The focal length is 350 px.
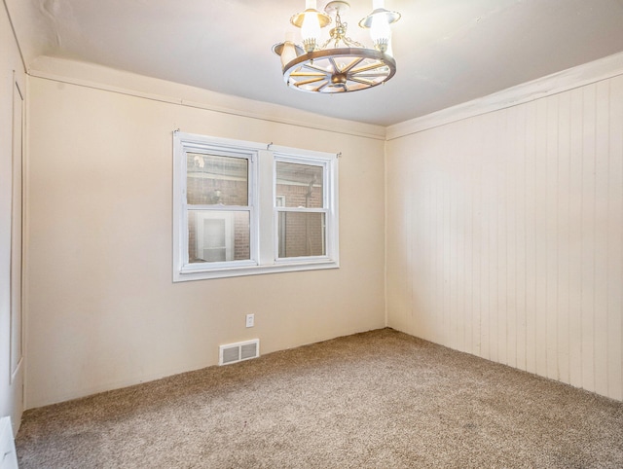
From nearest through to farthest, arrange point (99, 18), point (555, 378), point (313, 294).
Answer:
point (99, 18)
point (555, 378)
point (313, 294)

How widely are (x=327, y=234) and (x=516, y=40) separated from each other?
238 cm

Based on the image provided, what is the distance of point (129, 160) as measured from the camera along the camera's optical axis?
275 centimetres

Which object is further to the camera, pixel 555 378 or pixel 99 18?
pixel 555 378

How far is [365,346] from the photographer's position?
3.62 m

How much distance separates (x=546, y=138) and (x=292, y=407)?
2841 millimetres

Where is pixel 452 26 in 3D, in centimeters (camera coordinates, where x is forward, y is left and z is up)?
(207, -83, 122)

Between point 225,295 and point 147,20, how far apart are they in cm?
214

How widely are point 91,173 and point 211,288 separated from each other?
130cm

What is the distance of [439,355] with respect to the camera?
3.37 m

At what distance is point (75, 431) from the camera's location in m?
2.14

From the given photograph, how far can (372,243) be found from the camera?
13.8 feet

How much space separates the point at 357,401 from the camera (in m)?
2.50

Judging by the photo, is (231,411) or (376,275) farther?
(376,275)

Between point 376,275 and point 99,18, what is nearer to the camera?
point 99,18

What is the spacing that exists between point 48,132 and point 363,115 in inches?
109

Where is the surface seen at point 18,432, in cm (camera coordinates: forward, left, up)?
(212, 176, -119)

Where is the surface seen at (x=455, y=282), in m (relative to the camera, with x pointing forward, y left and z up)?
(3.55, -1.45, -0.49)

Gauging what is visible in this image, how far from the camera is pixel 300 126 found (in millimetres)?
3654

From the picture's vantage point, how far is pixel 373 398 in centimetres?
254

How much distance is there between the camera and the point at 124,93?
8.94ft

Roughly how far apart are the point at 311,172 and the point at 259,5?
6.92 feet

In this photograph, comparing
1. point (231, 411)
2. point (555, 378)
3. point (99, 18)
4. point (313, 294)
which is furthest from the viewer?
point (313, 294)
